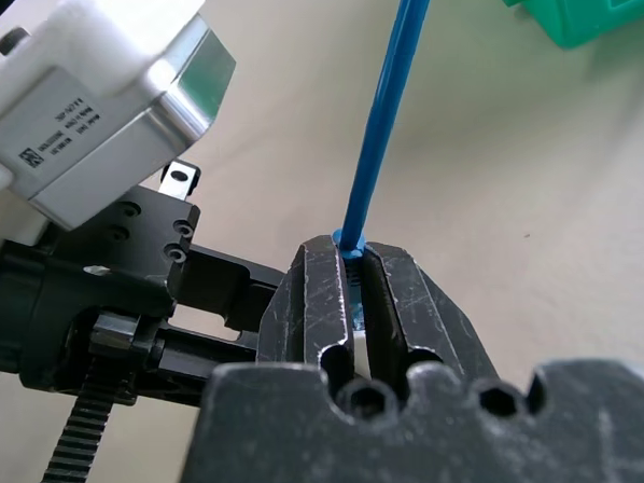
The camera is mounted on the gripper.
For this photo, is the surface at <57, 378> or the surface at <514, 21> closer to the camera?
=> surface at <57, 378>
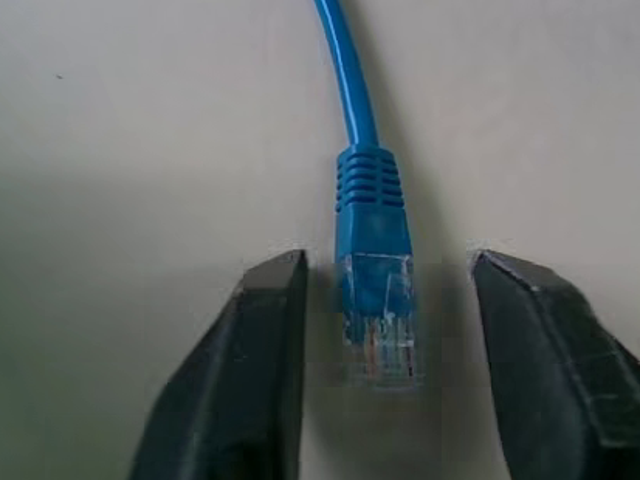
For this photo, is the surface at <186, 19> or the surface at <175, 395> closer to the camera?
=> surface at <175, 395>
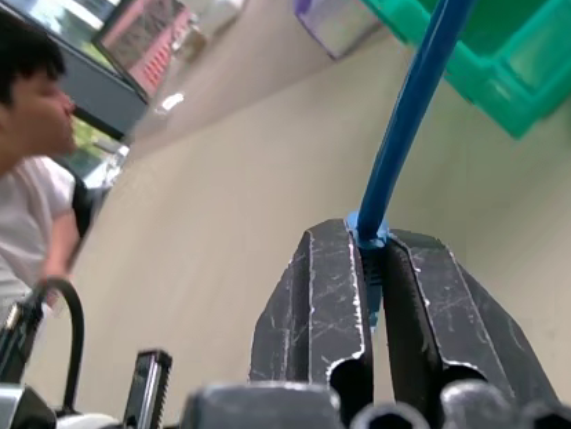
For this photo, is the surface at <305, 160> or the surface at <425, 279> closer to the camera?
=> surface at <425, 279>
